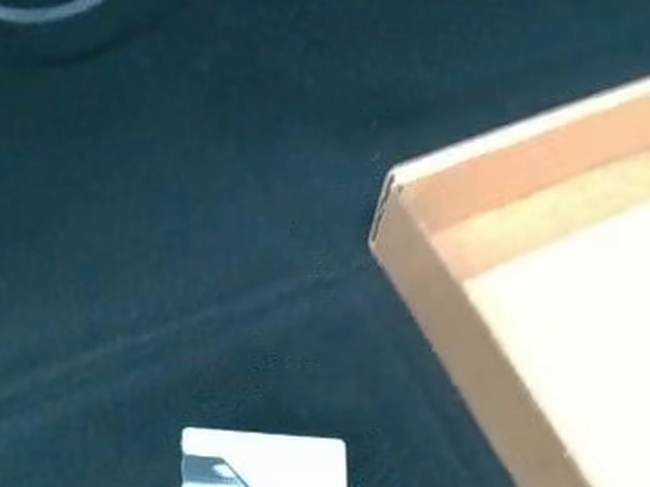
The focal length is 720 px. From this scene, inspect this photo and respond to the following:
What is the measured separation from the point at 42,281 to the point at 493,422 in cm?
15.0

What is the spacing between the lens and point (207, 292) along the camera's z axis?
0.772 ft

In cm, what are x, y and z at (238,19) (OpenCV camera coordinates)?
(-3.7, -9.5, 30.7)

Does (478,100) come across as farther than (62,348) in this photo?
Yes

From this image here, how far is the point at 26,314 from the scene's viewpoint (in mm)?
222

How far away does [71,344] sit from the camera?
0.716 ft

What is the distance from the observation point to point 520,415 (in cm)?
19.7

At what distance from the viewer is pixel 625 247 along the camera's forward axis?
267mm

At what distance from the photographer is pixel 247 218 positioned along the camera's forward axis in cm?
25.4

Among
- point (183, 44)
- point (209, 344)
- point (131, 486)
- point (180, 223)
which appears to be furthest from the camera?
point (183, 44)

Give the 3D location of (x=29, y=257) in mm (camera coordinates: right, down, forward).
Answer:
(-99, 5, 233)

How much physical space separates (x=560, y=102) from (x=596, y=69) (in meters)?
0.029

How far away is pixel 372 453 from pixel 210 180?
4.46 inches

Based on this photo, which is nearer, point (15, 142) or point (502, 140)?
point (502, 140)

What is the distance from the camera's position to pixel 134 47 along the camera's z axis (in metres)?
0.290

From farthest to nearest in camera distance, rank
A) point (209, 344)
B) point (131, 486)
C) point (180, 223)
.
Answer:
point (180, 223)
point (209, 344)
point (131, 486)

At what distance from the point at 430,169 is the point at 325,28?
11.5 cm

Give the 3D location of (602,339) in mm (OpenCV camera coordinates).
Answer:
(93, 33, 244)

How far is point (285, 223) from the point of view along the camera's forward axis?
10.02 inches

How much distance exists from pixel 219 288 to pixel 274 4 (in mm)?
142

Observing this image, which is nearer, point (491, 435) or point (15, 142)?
point (491, 435)

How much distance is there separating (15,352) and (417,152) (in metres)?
0.163

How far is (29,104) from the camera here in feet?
0.878
